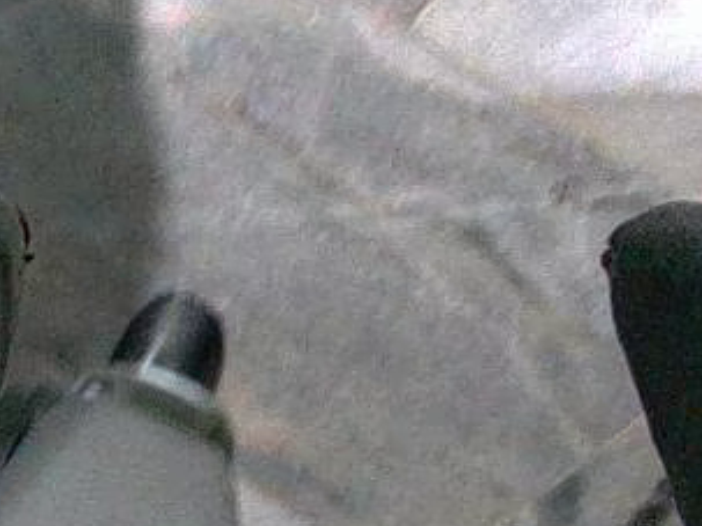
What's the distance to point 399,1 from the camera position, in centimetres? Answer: ~63.3cm
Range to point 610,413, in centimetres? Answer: ~66.6cm
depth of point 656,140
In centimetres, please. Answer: ~65.9cm
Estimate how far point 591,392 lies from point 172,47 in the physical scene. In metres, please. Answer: ~0.368m
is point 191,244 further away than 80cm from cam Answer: nope
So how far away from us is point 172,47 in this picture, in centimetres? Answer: ~61.5cm
